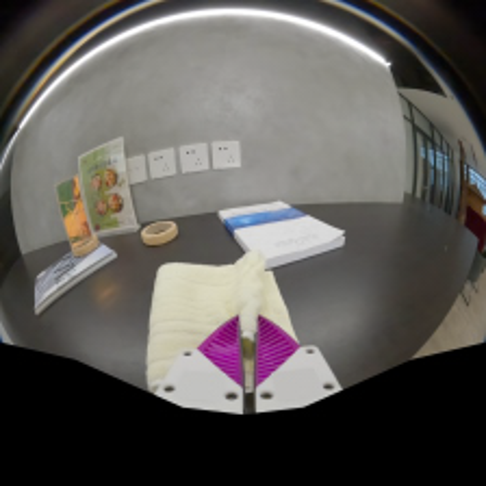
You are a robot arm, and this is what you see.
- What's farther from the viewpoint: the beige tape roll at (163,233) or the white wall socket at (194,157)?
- the white wall socket
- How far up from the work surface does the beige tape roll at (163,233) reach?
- 29 millimeters
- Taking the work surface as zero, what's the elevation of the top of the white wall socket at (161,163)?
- 227 millimeters
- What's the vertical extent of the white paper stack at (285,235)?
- 24 millimeters
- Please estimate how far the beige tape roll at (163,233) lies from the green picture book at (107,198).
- 277 millimeters
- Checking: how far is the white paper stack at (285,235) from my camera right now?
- 400 millimeters
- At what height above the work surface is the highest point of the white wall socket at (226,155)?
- 231 millimeters
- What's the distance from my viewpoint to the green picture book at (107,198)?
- 486 millimeters
